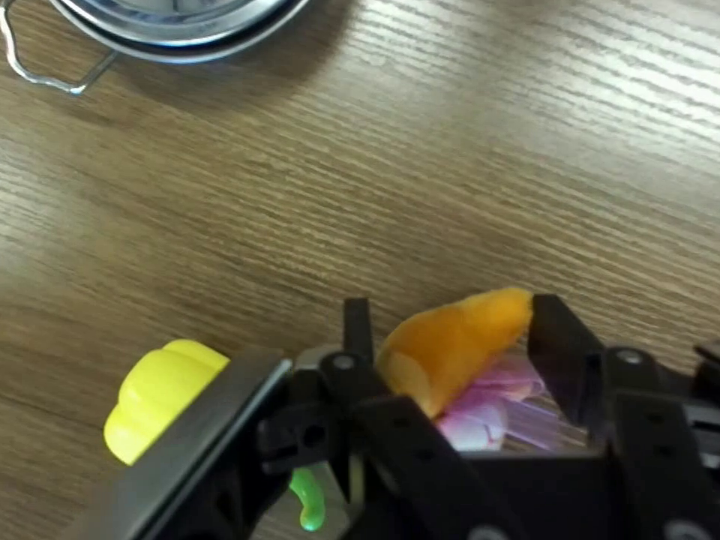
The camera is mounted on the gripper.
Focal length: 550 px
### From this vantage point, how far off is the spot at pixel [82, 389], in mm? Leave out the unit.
220

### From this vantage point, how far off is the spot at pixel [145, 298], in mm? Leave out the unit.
212

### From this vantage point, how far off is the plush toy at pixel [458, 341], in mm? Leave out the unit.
154

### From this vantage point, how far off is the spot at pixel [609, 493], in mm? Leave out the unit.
86

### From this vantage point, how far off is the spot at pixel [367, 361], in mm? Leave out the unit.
122

